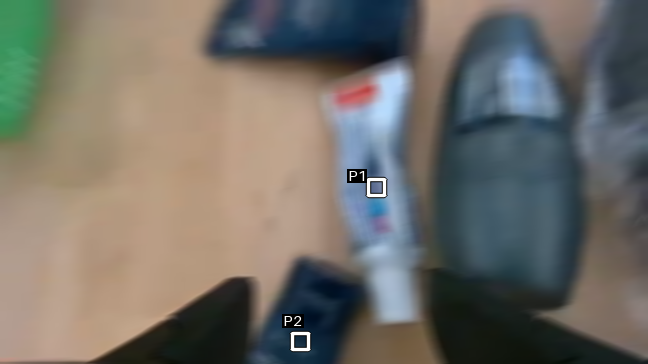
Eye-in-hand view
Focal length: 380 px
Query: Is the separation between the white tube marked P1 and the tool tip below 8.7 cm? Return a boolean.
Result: True
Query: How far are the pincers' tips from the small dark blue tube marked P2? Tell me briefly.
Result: Looks like 3.8 cm.
